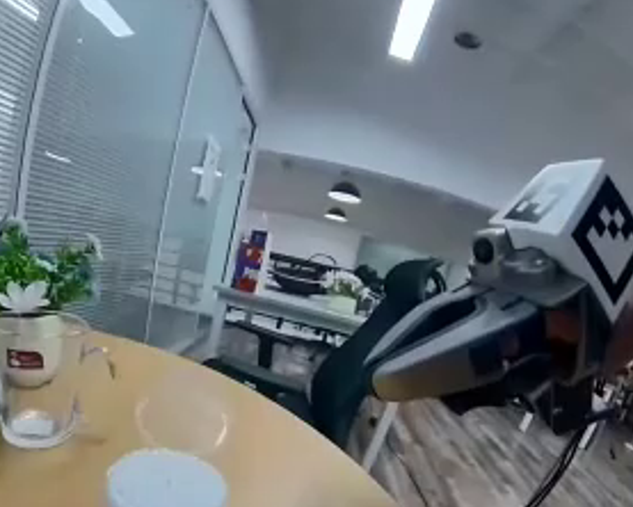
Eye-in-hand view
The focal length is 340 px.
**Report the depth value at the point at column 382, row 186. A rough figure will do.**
roughly 184 inches

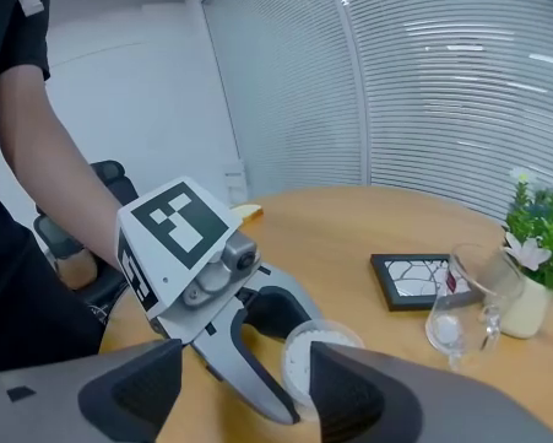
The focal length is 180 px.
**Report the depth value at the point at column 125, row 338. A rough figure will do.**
roughly 7 inches

